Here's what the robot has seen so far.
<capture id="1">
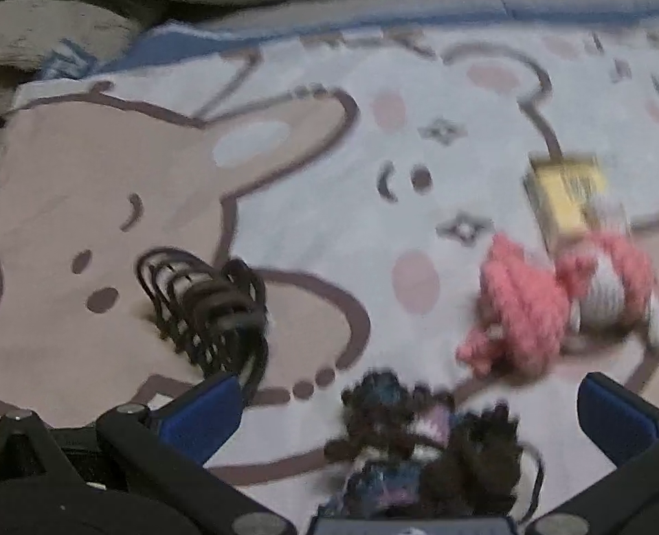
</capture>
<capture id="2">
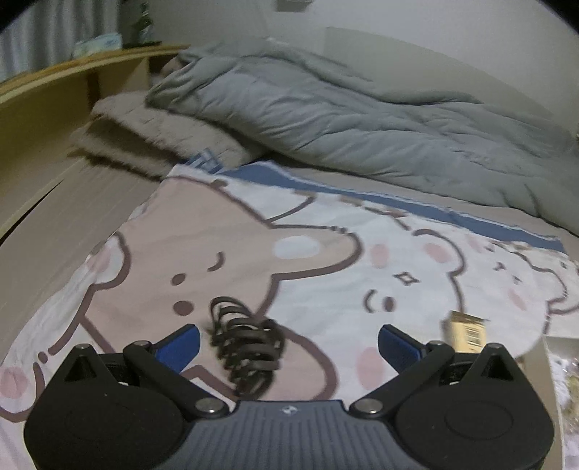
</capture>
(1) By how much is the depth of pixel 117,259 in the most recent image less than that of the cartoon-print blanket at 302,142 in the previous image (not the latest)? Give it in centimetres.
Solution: 8.9 cm
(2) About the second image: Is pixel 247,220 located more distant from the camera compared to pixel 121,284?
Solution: Yes
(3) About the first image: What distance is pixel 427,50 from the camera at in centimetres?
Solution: Roughly 45.1 cm
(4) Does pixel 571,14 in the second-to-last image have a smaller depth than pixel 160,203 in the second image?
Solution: No
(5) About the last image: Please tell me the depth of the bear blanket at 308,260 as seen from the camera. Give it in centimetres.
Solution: Roughly 35.2 cm
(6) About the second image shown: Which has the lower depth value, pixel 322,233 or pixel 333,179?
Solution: Pixel 322,233
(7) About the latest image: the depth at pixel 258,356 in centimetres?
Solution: Roughly 20.7 cm
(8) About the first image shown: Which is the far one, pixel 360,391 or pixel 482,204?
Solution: Pixel 482,204
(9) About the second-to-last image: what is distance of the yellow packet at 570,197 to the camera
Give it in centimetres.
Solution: Roughly 29.8 cm
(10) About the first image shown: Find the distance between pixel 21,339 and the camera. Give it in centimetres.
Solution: Roughly 31.1 cm
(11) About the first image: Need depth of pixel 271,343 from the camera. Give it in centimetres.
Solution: Roughly 29.5 cm
